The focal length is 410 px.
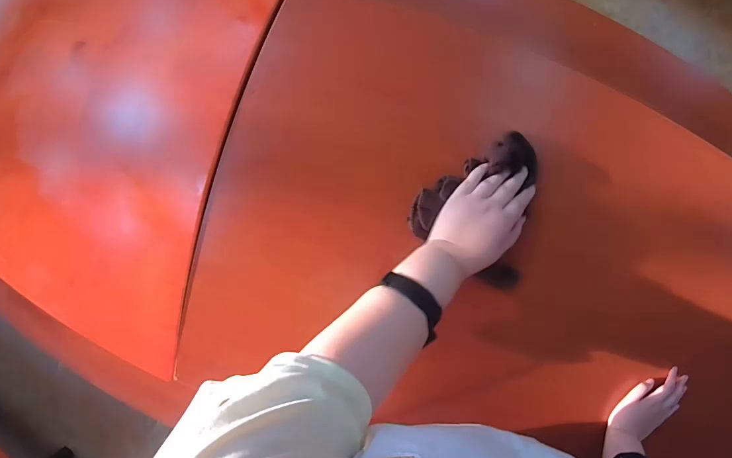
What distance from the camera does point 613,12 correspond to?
1.16 m

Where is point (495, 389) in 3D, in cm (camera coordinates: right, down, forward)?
(16.9, 21.8, 49.8)

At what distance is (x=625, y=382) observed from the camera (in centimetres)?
49.2

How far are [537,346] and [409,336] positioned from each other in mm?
217

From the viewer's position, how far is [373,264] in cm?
48.9

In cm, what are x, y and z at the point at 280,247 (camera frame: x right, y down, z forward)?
(-10.7, 2.3, 50.3)

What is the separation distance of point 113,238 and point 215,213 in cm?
18.6

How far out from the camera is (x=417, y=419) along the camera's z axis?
0.53 meters

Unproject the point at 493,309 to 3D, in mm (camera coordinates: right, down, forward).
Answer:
(159, 102, 488)

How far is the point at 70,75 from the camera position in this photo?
21.02 inches

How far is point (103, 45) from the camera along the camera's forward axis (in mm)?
525

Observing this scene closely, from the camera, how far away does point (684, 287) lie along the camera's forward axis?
0.47 m

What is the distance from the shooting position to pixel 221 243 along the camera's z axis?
0.52m

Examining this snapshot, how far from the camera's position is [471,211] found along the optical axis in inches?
17.65

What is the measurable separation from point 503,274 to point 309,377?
0.948 ft
